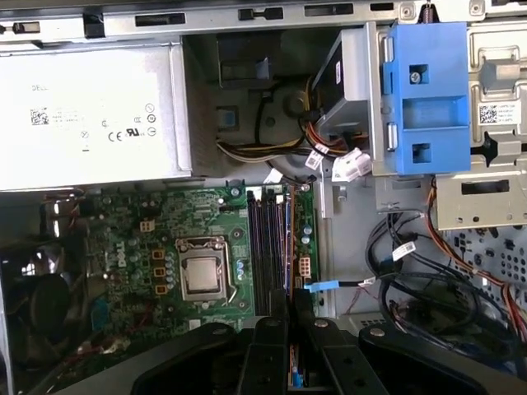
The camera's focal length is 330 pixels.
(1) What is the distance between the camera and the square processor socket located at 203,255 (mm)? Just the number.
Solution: 334
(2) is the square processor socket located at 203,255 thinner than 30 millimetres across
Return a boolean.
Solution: False
